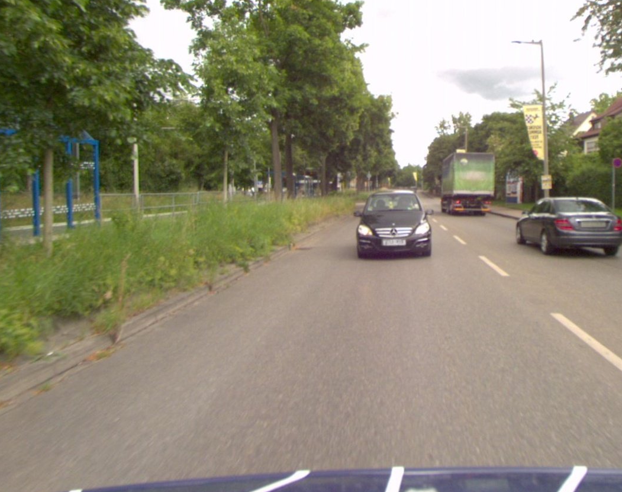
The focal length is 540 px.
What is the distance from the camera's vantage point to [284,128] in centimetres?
2784

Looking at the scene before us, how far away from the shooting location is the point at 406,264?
1184cm

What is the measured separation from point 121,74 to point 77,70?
0.55 meters

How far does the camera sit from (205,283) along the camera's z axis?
9179 mm

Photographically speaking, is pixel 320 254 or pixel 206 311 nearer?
pixel 206 311

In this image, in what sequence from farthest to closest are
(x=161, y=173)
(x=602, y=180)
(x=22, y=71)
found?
(x=161, y=173), (x=602, y=180), (x=22, y=71)

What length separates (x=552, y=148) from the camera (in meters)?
38.0

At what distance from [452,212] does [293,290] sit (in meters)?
27.1

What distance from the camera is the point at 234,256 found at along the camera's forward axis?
11305 mm

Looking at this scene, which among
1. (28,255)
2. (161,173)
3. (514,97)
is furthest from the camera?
(161,173)

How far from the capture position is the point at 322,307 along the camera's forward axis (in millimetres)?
8094

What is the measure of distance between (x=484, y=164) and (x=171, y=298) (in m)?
26.3

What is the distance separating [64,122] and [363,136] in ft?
102

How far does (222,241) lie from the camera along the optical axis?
10533 mm

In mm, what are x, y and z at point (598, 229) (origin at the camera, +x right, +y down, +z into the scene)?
(5964, -323, 10314)

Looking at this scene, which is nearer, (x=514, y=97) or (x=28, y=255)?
(x=28, y=255)

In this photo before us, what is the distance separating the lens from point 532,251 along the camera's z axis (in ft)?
44.8

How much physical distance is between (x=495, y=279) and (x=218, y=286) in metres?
4.82

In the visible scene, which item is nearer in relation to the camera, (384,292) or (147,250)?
(384,292)

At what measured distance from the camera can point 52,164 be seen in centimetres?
925

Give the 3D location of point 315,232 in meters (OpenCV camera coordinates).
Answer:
(0.39, -0.57, 21.05)

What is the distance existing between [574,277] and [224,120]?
10517 mm

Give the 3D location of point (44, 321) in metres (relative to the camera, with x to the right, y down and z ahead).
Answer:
(-2.57, 0.72, 6.01)
